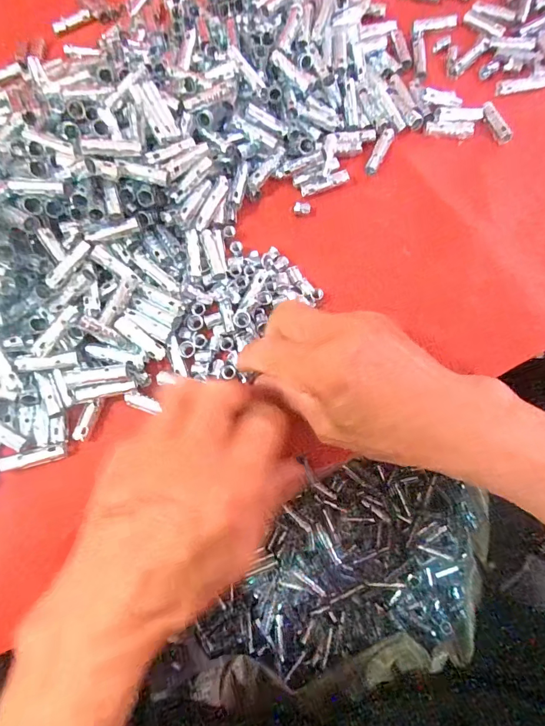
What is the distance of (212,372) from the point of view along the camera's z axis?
28.2cm

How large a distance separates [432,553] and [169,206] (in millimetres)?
456

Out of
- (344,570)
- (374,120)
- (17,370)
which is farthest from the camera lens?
(344,570)

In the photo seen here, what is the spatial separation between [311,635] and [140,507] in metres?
0.353

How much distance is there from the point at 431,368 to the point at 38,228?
26.8 cm

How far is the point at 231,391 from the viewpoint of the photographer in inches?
8.51

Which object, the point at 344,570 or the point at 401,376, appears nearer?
the point at 401,376

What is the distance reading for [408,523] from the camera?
467 mm

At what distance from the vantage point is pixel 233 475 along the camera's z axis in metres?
0.184

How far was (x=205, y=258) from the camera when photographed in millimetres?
298

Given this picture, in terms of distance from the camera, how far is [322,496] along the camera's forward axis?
18.20 inches

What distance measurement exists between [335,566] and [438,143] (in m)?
0.424

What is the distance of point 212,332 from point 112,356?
7.0 centimetres

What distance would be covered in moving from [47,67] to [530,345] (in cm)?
46.7

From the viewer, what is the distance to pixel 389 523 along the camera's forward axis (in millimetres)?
466

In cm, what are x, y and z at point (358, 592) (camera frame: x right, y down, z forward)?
(9.4, 25.2, 44.3)

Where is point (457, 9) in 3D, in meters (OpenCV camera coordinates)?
(0.171, -0.327, 0.372)

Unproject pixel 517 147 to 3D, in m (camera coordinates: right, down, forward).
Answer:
(0.203, -0.179, 0.335)

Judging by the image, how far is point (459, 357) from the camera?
11.39 inches

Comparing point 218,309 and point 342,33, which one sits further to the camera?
point 342,33

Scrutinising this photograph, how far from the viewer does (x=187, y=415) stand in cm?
19.9

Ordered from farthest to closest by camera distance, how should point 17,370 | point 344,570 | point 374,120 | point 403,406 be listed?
point 344,570, point 374,120, point 17,370, point 403,406

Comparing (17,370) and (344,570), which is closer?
(17,370)
